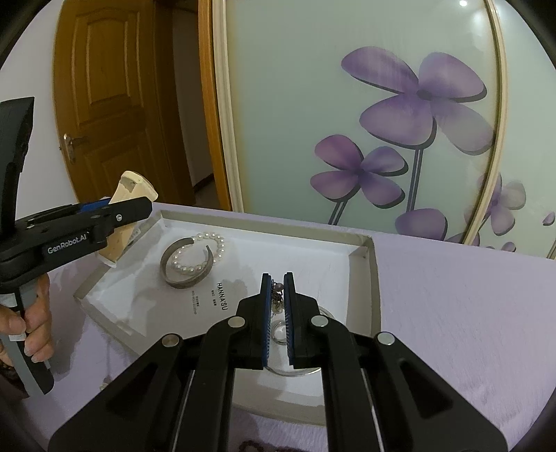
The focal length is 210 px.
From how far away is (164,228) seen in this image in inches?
11.59

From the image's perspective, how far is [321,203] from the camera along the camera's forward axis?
644 mm

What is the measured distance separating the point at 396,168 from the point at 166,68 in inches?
69.55

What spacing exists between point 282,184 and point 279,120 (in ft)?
0.643

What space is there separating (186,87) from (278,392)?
7.133ft

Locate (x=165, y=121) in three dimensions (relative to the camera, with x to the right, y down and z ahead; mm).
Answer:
(-880, -815, 1371)

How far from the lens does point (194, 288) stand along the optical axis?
0.205m

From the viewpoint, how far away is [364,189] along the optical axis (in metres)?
0.574

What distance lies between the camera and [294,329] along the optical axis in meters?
0.073

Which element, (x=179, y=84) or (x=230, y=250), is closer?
(x=230, y=250)

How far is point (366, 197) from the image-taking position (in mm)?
585

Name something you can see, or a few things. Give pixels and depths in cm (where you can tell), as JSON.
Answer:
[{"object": "ring", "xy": [278, 334]}, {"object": "bead", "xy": [278, 289]}, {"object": "watch", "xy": [134, 190], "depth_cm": 14.7}, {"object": "lilac tabletop", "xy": [452, 313], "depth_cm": 15.1}, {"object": "lid", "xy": [365, 278], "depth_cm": 19.7}, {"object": "clear round dish", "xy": [292, 372]}]

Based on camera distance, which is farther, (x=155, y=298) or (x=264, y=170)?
(x=264, y=170)

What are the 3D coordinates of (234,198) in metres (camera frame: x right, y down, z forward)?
(-0.144, -0.094, 0.709)

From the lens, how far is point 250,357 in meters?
0.061

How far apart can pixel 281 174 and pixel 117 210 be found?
21.35 inches

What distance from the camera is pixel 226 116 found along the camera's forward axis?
1.818 ft
